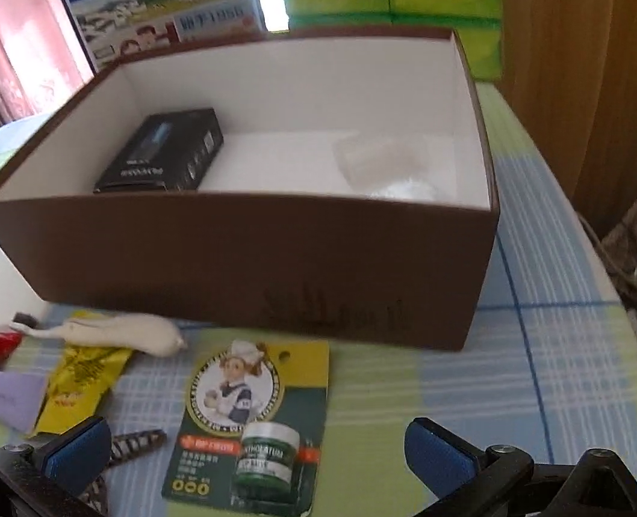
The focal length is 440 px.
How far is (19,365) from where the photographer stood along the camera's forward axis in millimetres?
298

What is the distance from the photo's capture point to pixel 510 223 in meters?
0.34

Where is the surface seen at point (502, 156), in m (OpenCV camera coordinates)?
(0.178, -0.101, 0.402)

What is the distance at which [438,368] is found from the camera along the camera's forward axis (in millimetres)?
265

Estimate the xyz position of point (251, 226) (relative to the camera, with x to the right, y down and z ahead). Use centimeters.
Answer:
(-3.3, -1.6, 22.1)

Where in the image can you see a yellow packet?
(85, 388)

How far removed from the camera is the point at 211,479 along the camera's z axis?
8.95 inches

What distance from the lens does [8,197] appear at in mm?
288

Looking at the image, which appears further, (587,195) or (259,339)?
(587,195)

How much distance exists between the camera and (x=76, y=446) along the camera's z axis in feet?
0.30

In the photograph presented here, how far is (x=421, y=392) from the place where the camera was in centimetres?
25.6

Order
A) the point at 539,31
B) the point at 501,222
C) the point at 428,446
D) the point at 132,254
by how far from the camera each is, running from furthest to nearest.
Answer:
the point at 539,31 → the point at 501,222 → the point at 132,254 → the point at 428,446

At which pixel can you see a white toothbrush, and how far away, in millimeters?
[115, 332], 274 millimeters

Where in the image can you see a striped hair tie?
(127, 451)

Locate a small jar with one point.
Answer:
[254,427]

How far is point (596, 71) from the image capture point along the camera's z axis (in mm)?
599

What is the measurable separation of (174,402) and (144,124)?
0.984 ft

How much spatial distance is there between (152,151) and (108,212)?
17.8 centimetres

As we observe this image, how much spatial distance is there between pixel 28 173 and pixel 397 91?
0.33 metres

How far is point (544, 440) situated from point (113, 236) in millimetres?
282

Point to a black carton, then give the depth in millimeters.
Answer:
(161, 153), 383 millimeters

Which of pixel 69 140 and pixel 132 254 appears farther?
pixel 69 140

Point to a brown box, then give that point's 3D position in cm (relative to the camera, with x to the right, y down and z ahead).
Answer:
[248, 270], at (-3.9, 0.7, 24.8)
